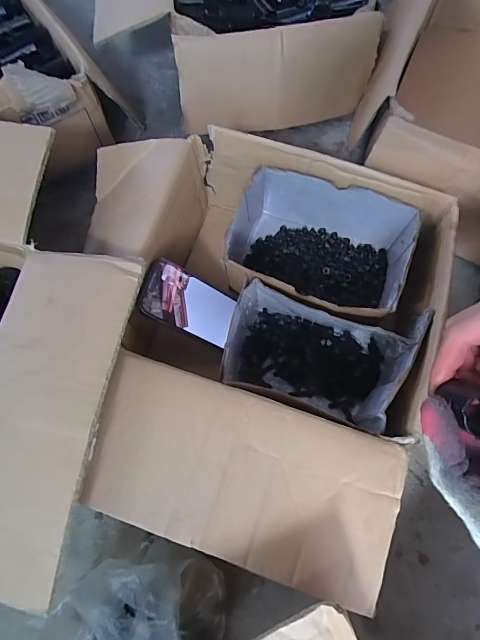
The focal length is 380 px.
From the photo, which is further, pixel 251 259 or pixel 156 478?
pixel 251 259

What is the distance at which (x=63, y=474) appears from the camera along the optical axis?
30.8 cm

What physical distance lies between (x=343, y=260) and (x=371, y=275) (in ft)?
0.139

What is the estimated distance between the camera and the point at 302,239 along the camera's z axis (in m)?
0.531

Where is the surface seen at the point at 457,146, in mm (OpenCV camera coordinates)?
(264, -211, 457)

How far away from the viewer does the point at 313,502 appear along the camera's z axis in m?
0.320

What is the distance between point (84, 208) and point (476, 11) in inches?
28.00

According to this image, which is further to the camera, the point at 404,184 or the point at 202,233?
the point at 202,233

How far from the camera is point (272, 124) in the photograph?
24.28 inches

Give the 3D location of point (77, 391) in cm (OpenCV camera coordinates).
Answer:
(-14.2, 6.2, 32.7)

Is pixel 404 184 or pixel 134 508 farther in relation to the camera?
pixel 404 184

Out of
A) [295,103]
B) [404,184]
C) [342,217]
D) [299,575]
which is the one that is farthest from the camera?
[295,103]

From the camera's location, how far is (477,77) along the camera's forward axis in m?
0.646

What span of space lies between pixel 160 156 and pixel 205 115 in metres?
0.199

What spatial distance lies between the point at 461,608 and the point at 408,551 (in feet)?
0.252

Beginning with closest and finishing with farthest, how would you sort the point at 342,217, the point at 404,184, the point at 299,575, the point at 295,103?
the point at 299,575 < the point at 404,184 < the point at 342,217 < the point at 295,103

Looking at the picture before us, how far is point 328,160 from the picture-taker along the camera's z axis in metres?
0.451

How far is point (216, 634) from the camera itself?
15.49 inches

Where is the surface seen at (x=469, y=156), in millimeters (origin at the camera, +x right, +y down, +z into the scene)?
(276, -196, 451)

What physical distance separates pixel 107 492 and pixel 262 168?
392 millimetres

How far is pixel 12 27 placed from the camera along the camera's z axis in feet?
1.863

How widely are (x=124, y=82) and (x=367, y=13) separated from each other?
40.2 centimetres

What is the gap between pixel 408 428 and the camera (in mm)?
353
